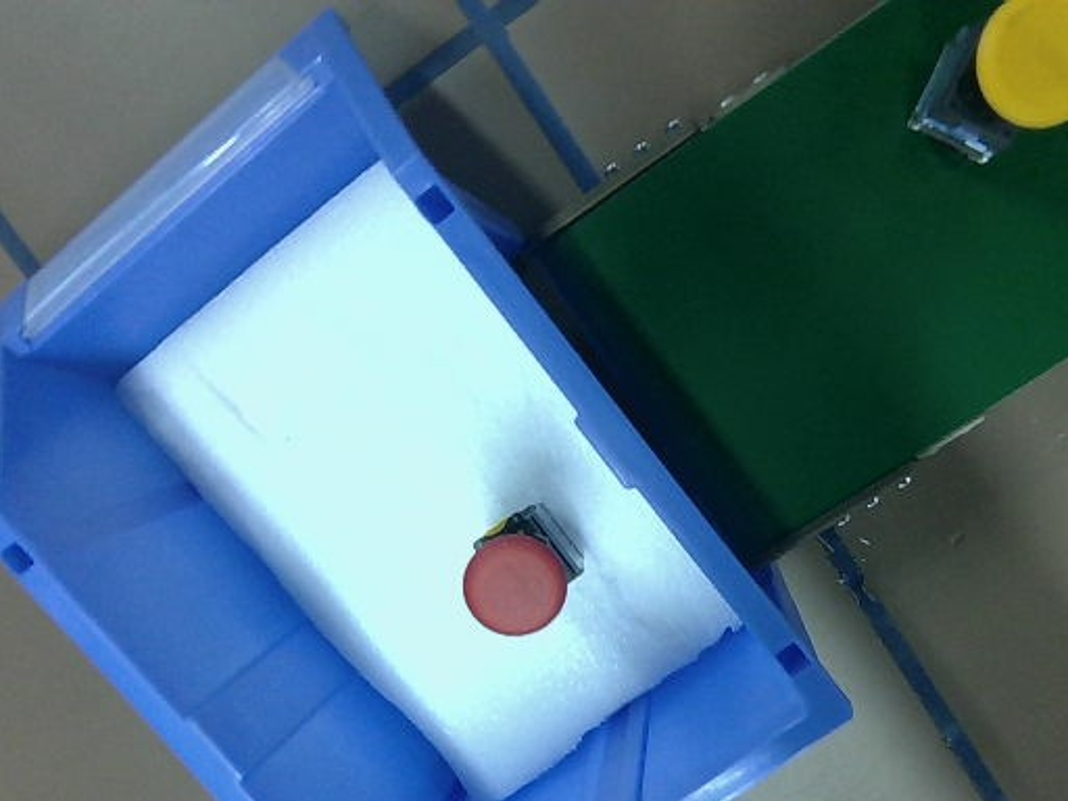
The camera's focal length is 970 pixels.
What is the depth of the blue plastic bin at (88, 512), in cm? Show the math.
Real size: about 19.6 cm
Edge pixels: (147, 717), (585, 367)
Size in the image = sqrt((585 - 147)^2 + (717 - 367)^2) = 561 px
Distance from the camera = focal length * real size / size in the image = 970 * 19.6 / 561 = 33.9 cm
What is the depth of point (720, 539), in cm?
31.8
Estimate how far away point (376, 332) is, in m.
0.413
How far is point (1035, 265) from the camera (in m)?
0.362
